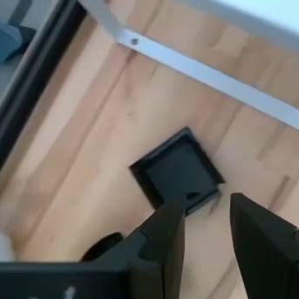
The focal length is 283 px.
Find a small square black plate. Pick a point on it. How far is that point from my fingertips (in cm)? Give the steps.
Where the fingertips would meet: pixel (209, 209), depth ≈ 11.0 cm
Small square black plate: pixel (177, 174), depth ≈ 24.2 cm
Ahead = object depth - fingertip depth = 24.2 - 11.0 = 13.2 cm
Right of the fingertips ≈ -1.5 cm
Down from the fingertips ≈ -0.6 cm
Distance = √(ahead² + right² + down²) = √(13.2² + (-1.5)² + (-0.6)²) = 13.3 cm
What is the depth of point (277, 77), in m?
0.234
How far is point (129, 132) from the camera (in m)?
0.257
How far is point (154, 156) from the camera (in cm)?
24.1
